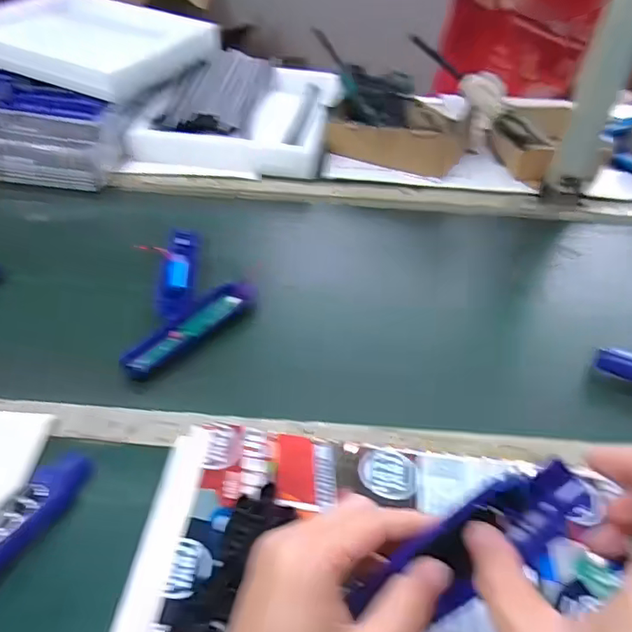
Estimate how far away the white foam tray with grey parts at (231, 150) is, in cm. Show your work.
Edges: (130, 126), (324, 136)
Real size ~ 34.1 cm
Apparent size = sqrt((324 - 130)**2 + (136 - 126)**2) = 194 px
Focal length ~ 540 px
Depth = focal length * real size / apparent size = 540 * 34.1 / 194 = 94.9 cm
